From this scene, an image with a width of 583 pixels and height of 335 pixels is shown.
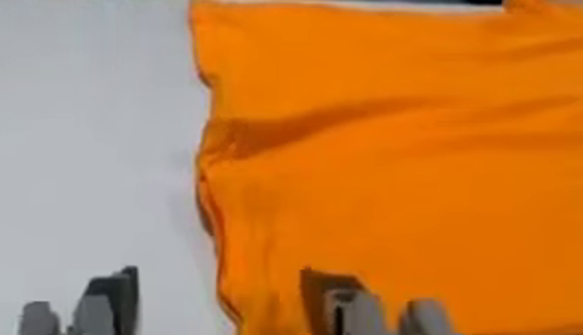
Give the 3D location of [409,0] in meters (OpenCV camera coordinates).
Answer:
(0.374, -0.541, 2.167)

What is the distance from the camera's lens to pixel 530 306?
0.864ft

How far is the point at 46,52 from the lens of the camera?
443 millimetres

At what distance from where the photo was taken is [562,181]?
14.06 inches

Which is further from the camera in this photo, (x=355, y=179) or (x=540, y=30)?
(x=540, y=30)

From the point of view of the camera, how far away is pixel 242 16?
54.8 cm

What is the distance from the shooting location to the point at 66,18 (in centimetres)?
51.5

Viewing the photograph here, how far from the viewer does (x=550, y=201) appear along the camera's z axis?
0.338 meters

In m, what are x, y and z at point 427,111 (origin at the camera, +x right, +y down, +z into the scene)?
(0.082, -0.035, 0.419)

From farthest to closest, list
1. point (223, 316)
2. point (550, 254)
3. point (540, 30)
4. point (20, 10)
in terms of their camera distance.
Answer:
point (540, 30)
point (20, 10)
point (550, 254)
point (223, 316)

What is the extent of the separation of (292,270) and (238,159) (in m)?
0.089

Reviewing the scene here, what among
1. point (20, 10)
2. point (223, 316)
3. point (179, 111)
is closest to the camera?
point (223, 316)

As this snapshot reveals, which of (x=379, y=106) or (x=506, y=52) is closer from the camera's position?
(x=379, y=106)

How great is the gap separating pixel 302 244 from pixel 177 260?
0.053 m

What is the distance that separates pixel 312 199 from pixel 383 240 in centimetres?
4.0

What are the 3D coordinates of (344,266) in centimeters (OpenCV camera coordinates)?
(2.0, 3.9, 26.9)

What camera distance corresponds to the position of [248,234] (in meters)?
0.269

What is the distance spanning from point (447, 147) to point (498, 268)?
0.359 feet

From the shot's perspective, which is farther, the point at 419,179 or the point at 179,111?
the point at 179,111

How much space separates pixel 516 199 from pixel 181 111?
0.185m

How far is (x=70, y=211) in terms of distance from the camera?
0.921 ft

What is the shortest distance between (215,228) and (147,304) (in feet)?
0.162

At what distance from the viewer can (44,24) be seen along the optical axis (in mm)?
494
